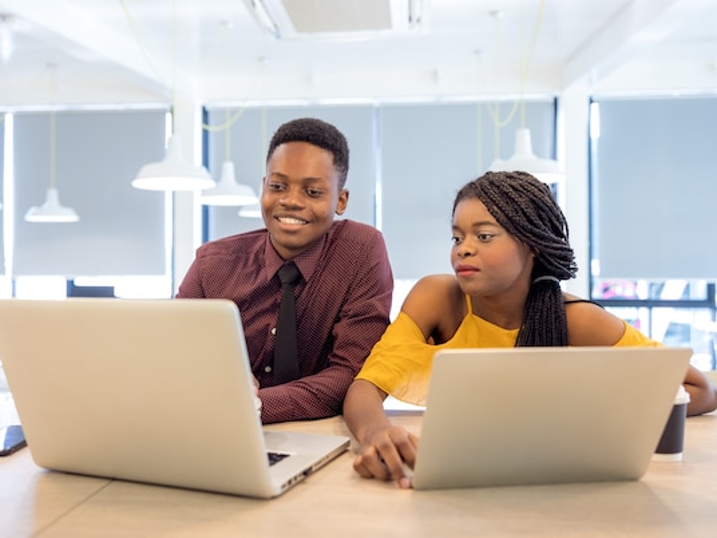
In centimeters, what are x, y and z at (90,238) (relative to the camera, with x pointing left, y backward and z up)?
(253, -660, 28)

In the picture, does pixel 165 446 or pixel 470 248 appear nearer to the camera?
pixel 165 446

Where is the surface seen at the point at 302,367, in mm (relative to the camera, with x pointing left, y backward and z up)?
(147, -1859, -260)

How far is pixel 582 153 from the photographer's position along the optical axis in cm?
614

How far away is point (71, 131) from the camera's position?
6.69m

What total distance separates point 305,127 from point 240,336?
3.73ft

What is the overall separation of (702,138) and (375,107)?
9.44 ft

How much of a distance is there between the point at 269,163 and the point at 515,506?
1.20m

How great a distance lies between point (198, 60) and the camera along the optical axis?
591cm

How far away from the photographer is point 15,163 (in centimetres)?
674

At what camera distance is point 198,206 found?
21.3ft

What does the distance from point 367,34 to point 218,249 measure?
1541mm

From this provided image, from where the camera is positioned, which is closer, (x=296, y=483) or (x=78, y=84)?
(x=296, y=483)

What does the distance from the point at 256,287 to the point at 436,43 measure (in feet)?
13.6

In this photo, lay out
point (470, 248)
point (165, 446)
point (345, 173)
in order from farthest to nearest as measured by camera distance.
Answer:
1. point (345, 173)
2. point (470, 248)
3. point (165, 446)

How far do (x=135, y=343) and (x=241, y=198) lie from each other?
4.18 meters

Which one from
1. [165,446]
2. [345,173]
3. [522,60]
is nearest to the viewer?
[165,446]

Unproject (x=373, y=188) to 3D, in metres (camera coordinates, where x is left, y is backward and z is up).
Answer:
(-0.14, -6.46, 0.74)

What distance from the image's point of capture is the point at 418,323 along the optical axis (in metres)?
1.64

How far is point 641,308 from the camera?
6312 mm

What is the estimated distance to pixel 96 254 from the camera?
21.7ft

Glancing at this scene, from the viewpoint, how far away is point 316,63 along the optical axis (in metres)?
6.03

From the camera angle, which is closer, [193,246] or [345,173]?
[345,173]
